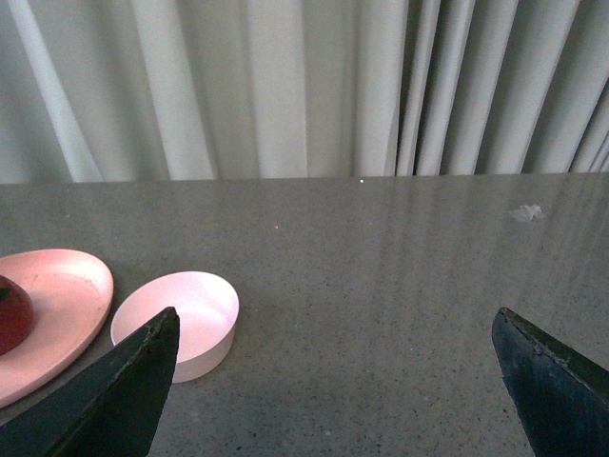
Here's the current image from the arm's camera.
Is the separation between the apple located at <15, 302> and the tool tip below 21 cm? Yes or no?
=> no
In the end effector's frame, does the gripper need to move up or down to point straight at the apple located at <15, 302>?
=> down
